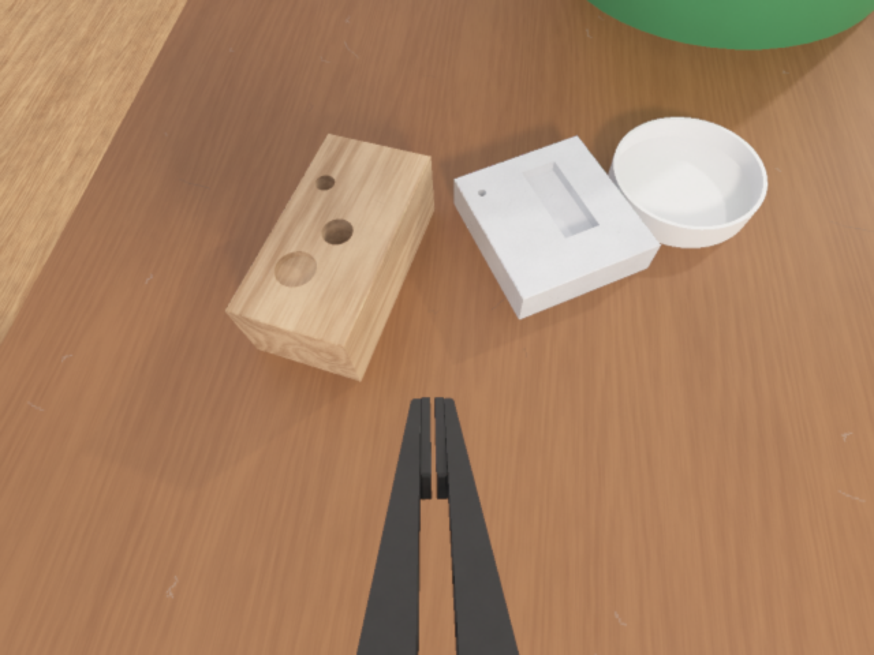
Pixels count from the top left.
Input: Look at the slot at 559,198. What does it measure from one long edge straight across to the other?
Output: 0.7 inches
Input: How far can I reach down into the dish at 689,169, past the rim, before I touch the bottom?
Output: 0.4 inches
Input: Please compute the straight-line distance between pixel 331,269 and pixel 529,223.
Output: 3.6 inches
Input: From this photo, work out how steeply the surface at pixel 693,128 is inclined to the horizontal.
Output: 89°
